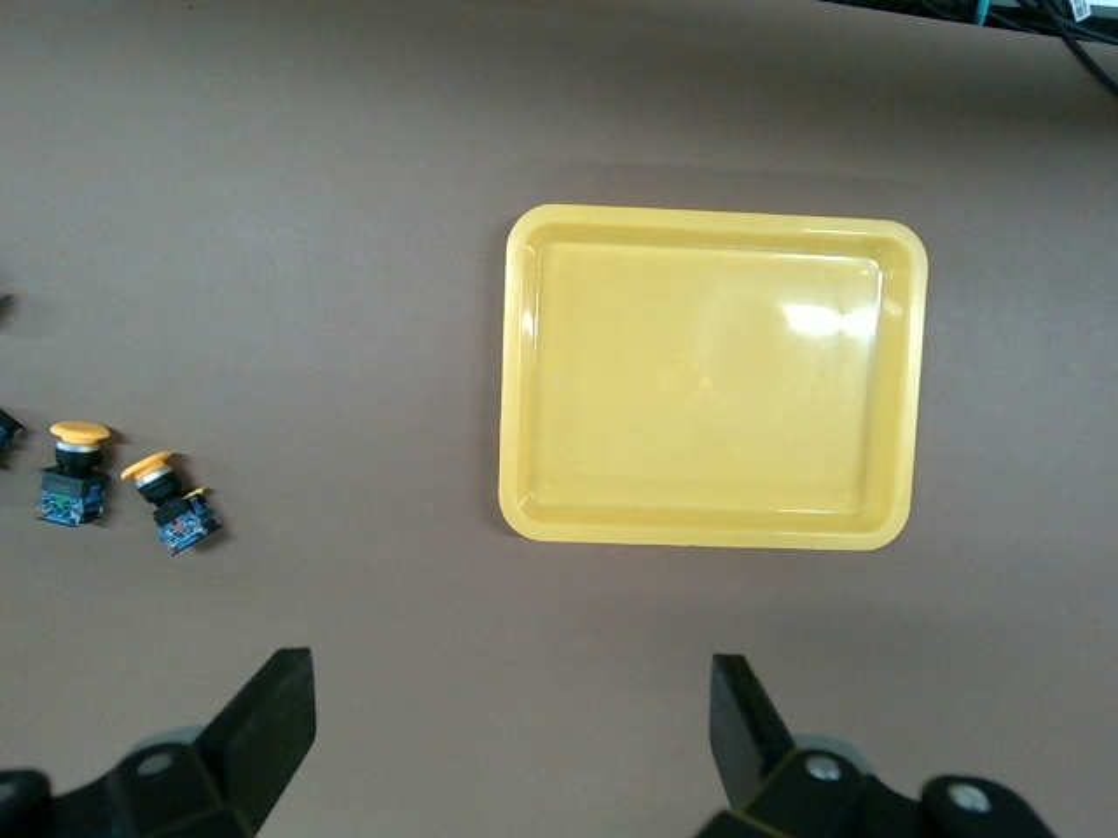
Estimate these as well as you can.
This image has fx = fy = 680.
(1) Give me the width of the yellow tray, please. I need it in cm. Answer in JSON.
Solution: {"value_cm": 33.3}
